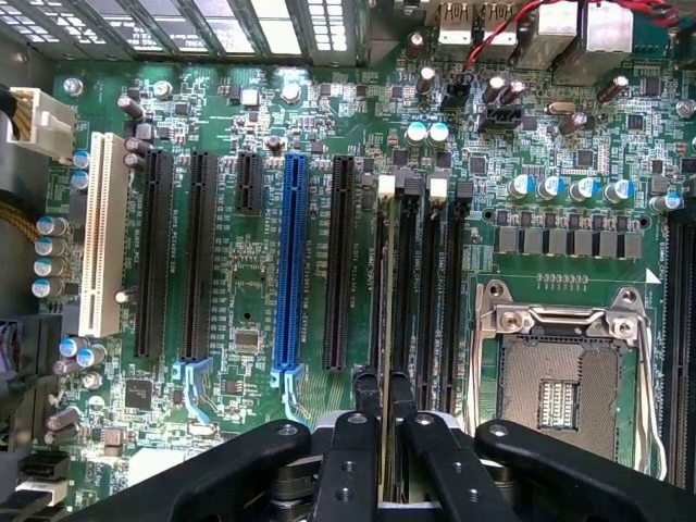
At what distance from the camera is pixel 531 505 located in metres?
0.10

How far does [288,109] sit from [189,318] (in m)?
0.10

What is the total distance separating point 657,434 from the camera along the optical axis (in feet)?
0.57

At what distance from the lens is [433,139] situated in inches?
7.01

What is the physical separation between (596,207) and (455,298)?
2.86 inches

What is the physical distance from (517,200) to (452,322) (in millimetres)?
59

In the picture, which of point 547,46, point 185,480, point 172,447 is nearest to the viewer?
point 185,480

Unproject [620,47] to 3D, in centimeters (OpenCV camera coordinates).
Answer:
(10.0, -8.0, 15.5)

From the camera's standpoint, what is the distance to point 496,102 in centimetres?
18.4

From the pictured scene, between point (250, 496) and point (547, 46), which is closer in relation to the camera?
point (250, 496)

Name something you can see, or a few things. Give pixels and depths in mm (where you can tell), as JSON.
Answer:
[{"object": "ram", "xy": [389, 295]}, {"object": "processor socket", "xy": [567, 369], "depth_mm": 179}, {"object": "white latch", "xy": [385, 185], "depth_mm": 169}]

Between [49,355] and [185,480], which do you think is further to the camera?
[49,355]

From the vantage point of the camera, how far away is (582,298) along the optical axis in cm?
18.1

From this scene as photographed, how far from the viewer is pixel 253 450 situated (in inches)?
3.66

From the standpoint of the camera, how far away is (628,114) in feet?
0.60

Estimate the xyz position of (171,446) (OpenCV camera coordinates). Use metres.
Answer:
(-0.078, 0.080, 0.188)

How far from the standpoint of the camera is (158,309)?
185mm

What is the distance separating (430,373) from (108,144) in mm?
165
